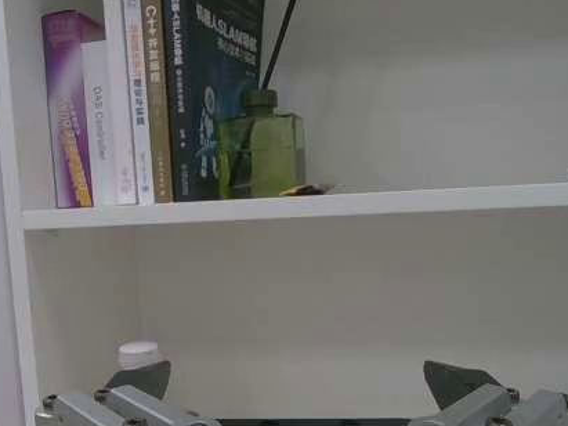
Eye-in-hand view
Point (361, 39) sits 27.4 inches from the camera.
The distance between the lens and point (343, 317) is 28.0 inches.
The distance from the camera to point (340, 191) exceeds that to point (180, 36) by 6.5 inches.
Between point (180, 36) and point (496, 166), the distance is 15.8 inches.
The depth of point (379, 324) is 27.7 inches.
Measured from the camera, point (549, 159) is 26.1 inches away.
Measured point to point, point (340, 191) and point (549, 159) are 9.9 inches apart.
